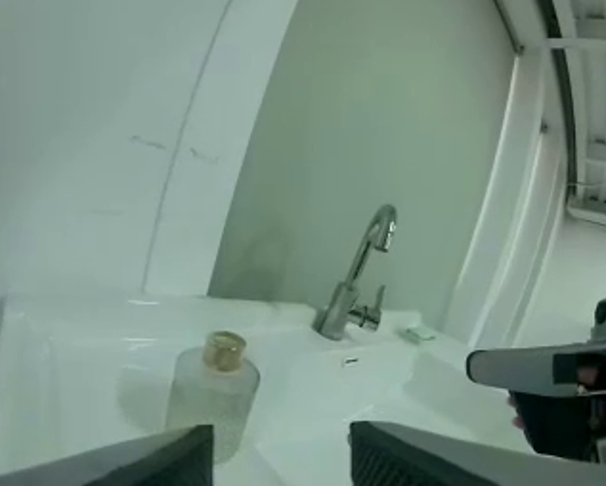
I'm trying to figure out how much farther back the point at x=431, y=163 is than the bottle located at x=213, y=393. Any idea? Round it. Estimated 89 cm.
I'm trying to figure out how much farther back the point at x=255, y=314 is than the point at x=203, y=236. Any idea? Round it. Estimated 6 cm.
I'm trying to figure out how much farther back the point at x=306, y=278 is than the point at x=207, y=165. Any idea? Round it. Estimated 37 cm.
